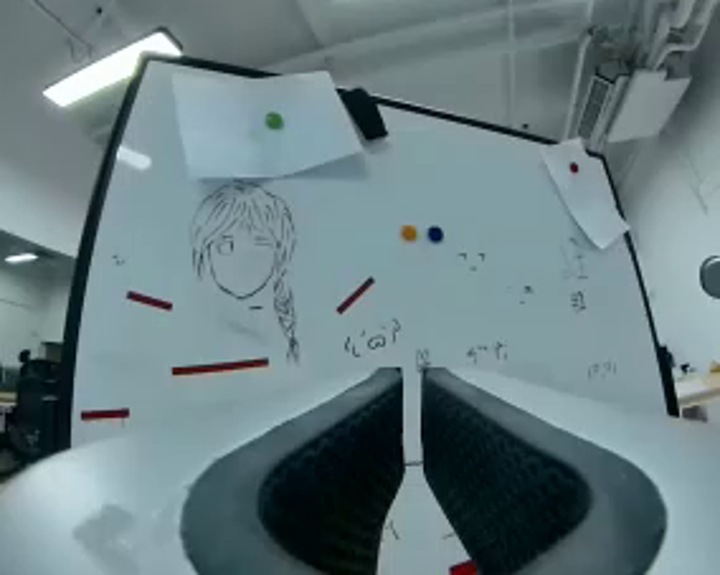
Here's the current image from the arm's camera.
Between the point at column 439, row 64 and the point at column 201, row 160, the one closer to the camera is the point at column 201, row 160.
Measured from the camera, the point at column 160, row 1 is 224 cm away.
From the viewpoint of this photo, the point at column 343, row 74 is 293 cm away.
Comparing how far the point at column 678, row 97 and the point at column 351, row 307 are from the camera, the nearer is the point at column 351, row 307.
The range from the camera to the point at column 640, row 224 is 368 cm.
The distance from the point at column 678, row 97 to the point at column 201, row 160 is 348 cm.
